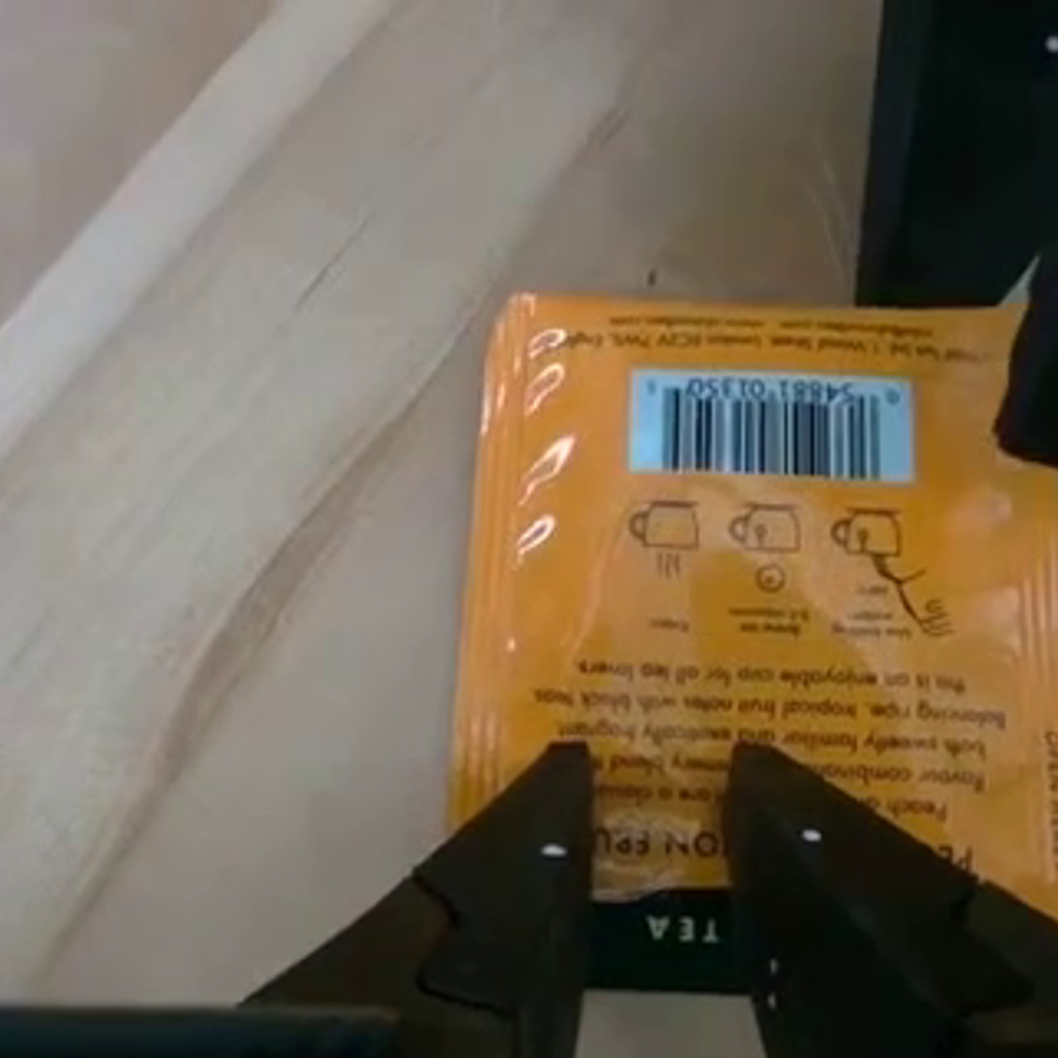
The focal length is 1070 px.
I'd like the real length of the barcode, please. about 27mm
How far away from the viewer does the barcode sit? about 104mm
